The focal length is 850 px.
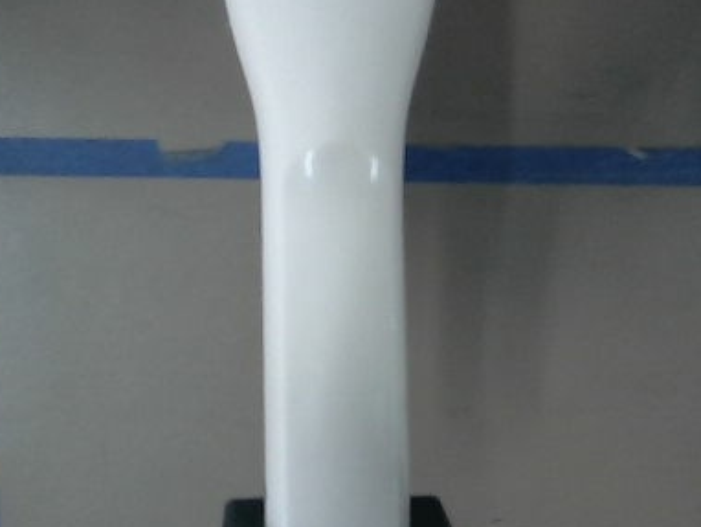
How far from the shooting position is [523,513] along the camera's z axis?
25.9cm

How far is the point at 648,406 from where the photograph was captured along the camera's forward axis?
0.251 m

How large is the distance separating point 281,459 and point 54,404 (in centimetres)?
11.7

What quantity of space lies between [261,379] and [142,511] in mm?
55

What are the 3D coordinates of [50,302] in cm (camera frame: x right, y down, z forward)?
(-8.0, 1.0, 22.1)

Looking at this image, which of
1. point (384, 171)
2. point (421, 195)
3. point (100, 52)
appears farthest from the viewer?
point (421, 195)

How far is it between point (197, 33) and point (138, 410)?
104 mm

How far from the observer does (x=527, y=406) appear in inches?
9.72

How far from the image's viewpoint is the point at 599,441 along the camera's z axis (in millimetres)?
254

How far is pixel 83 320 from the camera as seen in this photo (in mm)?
224

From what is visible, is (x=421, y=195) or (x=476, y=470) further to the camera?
(x=476, y=470)

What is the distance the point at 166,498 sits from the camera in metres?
0.245

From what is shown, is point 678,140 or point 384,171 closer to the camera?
point 384,171

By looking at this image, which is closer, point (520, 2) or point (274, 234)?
point (274, 234)

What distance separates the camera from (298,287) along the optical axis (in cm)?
13.7

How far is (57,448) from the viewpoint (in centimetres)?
23.6

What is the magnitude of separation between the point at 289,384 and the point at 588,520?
6.24 inches

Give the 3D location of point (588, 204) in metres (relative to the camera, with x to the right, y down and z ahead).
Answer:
(0.061, -0.015, 0.228)

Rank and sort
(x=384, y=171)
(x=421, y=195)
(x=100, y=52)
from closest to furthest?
(x=384, y=171) → (x=100, y=52) → (x=421, y=195)

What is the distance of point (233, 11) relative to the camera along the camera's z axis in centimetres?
14.0

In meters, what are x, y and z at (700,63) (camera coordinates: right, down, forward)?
(0.086, -0.050, 0.219)

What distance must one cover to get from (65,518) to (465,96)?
0.537 ft
